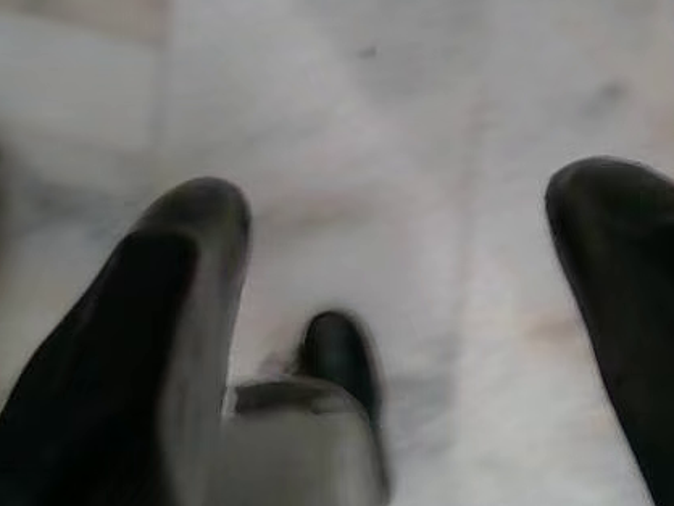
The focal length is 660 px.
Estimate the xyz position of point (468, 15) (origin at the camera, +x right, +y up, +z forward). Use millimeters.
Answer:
(125, 228, 614)

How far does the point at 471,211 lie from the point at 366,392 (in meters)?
0.195

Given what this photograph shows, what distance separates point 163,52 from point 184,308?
2.103ft

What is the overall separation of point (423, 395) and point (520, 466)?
10.8 centimetres

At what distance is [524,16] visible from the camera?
2.004 ft

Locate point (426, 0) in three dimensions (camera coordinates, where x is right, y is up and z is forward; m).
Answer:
(0.086, 0.243, 0.616)

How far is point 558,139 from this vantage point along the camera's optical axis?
613 millimetres

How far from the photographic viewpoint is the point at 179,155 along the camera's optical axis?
0.637 metres

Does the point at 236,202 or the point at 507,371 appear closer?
the point at 236,202

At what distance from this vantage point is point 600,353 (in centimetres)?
9.0

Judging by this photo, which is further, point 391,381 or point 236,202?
point 391,381

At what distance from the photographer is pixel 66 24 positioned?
0.693 meters

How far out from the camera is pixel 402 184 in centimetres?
62.3

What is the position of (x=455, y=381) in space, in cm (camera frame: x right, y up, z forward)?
(10.9, -11.8, 62.2)

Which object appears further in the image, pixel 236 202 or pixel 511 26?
pixel 511 26

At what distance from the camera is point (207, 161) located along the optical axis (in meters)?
0.634

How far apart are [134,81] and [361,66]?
236 millimetres

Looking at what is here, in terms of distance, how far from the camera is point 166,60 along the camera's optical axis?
646 millimetres

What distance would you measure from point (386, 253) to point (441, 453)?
192mm

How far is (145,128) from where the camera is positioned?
0.646 meters

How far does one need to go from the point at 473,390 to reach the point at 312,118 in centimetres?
29.9
